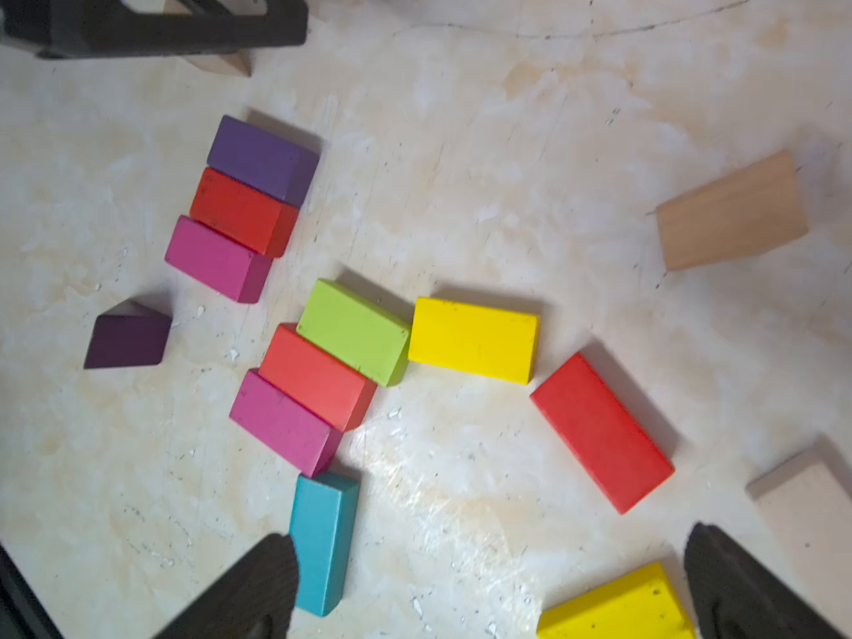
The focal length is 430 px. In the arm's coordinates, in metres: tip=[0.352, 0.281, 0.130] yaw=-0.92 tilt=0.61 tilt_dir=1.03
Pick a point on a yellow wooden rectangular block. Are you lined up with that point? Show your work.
Yellow wooden rectangular block: pixel (619, 630)
Spot straight below the gripper: (552, 446)
Error right in the image ≈ 0.029 m
Error up in the image ≈ -0.067 m
Image right, in the arm's axes = (cos(yaw), sin(yaw)) = (cos(-0.92), sin(-0.92)) = (0.606, -0.796)
Image up, in the arm's axes = (-sin(yaw), cos(yaw)) = (0.796, 0.606)
Move = error right × image right + error up × image up = 0.029 × (0.606, -0.796) + (-0.067) × (0.796, 0.606) = (-0.036, -0.064) m
New position = tip + move = (0.352, 0.281) + (-0.036, -0.064) = (0.316, 0.217) m
Distance to move = √((-0.036)² + (-0.064)²) = 0.073 m
Lined up (within 0.02 m)? 0.073 ≥ 0.02, so no
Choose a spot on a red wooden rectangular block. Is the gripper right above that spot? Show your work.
Red wooden rectangular block: pixel (603, 434)
Spot straight below the gripper: (552, 446)
Error right in the image ≈ 0.024 m
Error up in the image ≈ 0.008 m
Image right, in the arm's axes = (cos(yaw), sin(yaw)) = (cos(-0.92), sin(-0.92)) = (0.606, -0.796)
Image up, in the arm's axes = (-sin(yaw), cos(yaw)) = (0.796, 0.606)
Move = error right × image right + error up × image up = 0.024 × (0.606, -0.796) + 0.008 × (0.796, 0.606) = (0.021, -0.014) m
New position = tip + move = (0.352, 0.281) + (0.021, -0.014) = (0.373, 0.267) m
Distance to move = √(0.021² + (-0.014)²) = 0.025 m
Lined up (within 0.02 m)? 0.025 ≥ 0.02, so no
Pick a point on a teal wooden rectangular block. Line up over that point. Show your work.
Teal wooden rectangular block: pixel (322, 541)
Spot straight below the gripper: (552, 446)
Error right in the image ≈ -0.116 m
Error up in the image ≈ -0.048 m
Image right, in the arm's axes = (cos(yaw), sin(yaw)) = (cos(-0.92), sin(-0.92)) = (0.606, -0.796)
Image up, in the arm's axes = (-sin(yaw), cos(yaw)) = (0.796, 0.606)
Move = error right × image right + error up × image up = -0.116 × (0.606, -0.796) + (-0.048) × (0.796, 0.606) = (-0.109, 0.063) m
New position = tip + move = (0.352, 0.281) + (-0.109, 0.063) = (0.243, 0.344) m
Distance to move = √((-0.109)² + 0.063²) = 0.126 m
Lined up already (within 0.02 m)? 0.126 ≥ 0.02, so no
